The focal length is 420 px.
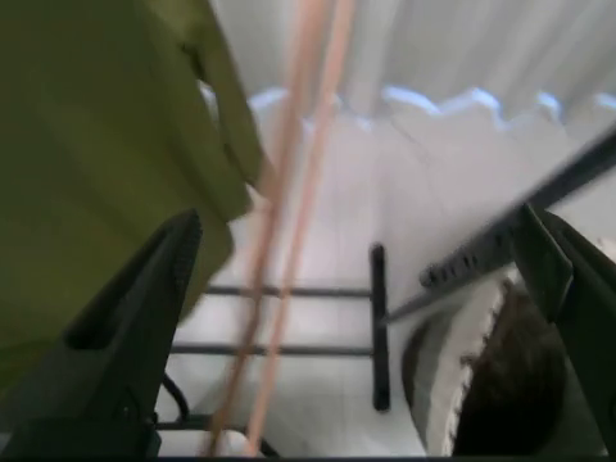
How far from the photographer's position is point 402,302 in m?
1.058

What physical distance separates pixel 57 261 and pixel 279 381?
737 millimetres

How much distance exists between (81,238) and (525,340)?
3.219ft

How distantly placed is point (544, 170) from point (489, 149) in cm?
17.3

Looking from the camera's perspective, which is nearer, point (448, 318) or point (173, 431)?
point (448, 318)

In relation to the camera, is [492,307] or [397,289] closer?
[492,307]

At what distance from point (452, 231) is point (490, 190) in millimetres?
175

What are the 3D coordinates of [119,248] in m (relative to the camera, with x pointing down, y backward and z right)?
(0.017, -0.424, -0.188)

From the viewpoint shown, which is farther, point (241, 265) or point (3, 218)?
point (241, 265)

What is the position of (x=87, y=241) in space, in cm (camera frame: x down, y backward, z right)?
(1.0, -38.4, -19.8)

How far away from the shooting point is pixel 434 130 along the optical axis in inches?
47.38

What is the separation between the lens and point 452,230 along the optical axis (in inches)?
44.14

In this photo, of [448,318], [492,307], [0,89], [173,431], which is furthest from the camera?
[173,431]

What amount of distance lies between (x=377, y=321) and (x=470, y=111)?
692 mm

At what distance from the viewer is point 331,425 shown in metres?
0.967

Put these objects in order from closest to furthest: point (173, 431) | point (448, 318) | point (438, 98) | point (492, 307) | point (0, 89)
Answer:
point (0, 89)
point (492, 307)
point (448, 318)
point (173, 431)
point (438, 98)

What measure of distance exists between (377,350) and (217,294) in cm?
42.1

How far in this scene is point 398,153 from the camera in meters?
1.182

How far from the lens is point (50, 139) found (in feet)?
1.036

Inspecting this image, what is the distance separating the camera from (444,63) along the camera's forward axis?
105.3 centimetres

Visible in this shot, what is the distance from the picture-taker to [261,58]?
42.30 inches

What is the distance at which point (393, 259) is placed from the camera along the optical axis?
3.589 ft

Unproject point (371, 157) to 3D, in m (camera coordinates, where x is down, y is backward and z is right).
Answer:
(-0.209, -1.177, 0.182)
